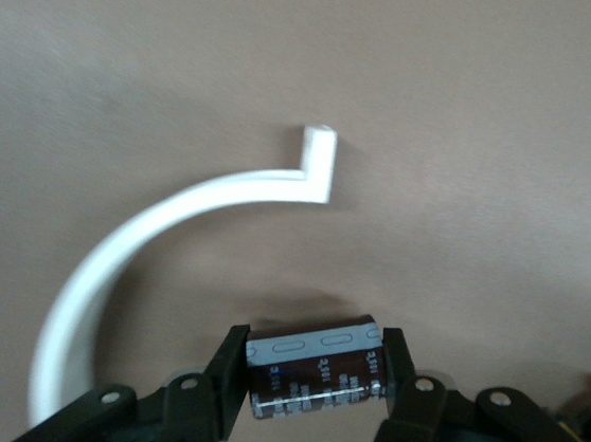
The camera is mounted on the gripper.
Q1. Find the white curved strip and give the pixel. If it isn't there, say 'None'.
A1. (160, 225)

